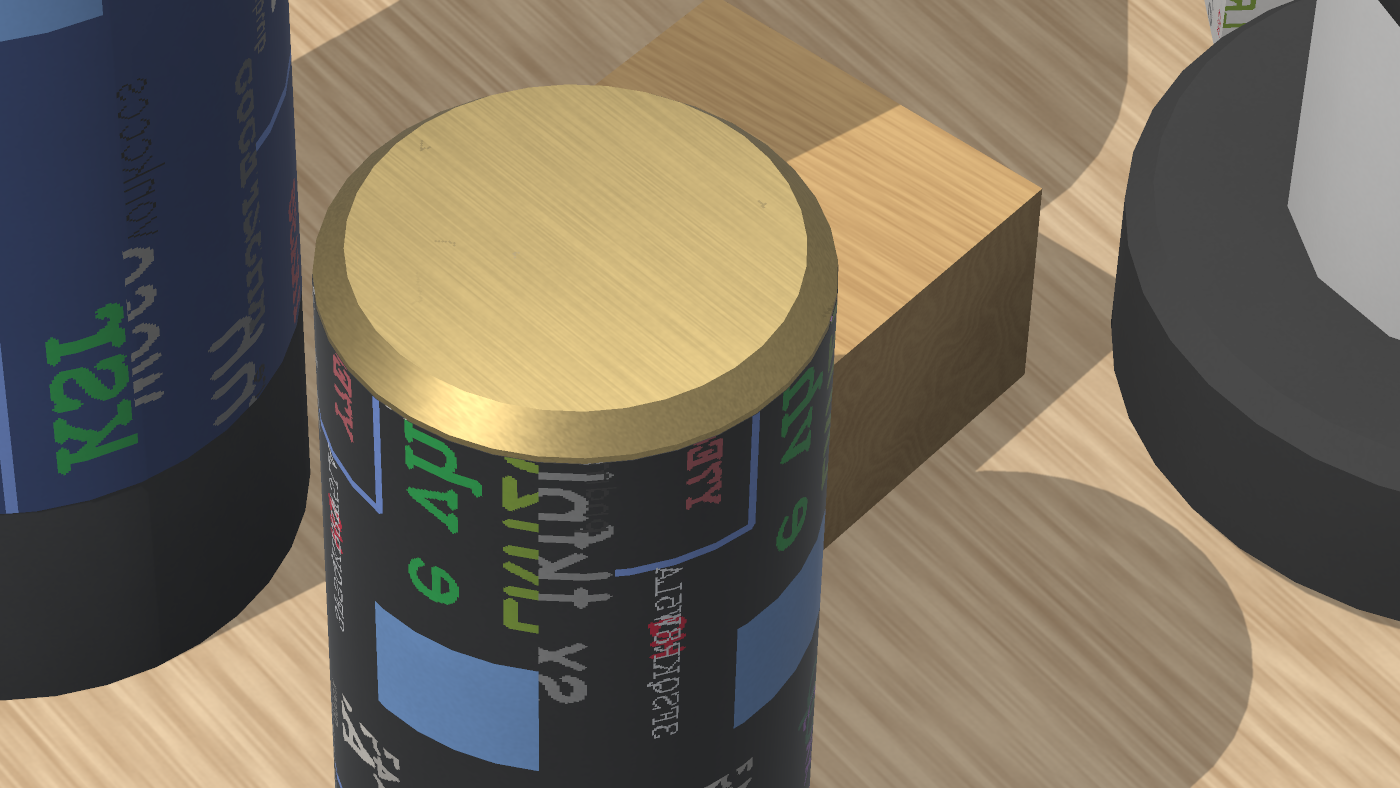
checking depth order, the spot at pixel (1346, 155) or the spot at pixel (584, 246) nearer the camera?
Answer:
the spot at pixel (584, 246)
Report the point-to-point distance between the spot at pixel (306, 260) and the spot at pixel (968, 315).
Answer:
110 mm
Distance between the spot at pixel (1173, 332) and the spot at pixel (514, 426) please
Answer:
166 mm
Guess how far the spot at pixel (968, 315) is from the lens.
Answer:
787 mm
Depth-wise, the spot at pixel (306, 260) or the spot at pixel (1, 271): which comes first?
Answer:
the spot at pixel (1, 271)
